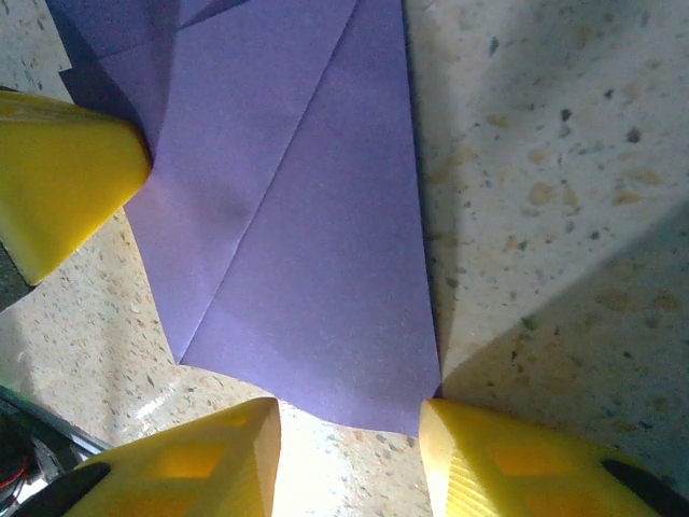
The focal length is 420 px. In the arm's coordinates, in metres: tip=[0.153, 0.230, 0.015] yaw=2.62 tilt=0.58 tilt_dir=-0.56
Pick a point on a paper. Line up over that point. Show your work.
Paper: at (276, 212)
Going straight down, the gripper lands at: (372, 396)
Offset right in the picture ≈ -0.024 m
Offset up in the picture ≈ 0.042 m
Picture right, in the arm's axes = (cos(yaw), sin(yaw)) = (cos(2.62), sin(2.62)) = (-0.867, 0.498)
Picture up, in the arm's axes = (-sin(yaw), cos(yaw)) = (-0.498, -0.867)
Move = offset right × picture right + offset up × picture up = -0.024 × (-0.867, 0.498) + 0.042 × (-0.498, -0.867) = (0.000, -0.048) m
New position = tip + move = (0.153, 0.230) + (0.000, -0.048) = (0.153, 0.182) m
Length of the move = √(0.000² + (-0.048)²) = 0.048 m
Already lined up (within 0.02 m)? 0.048 ≥ 0.02, so no
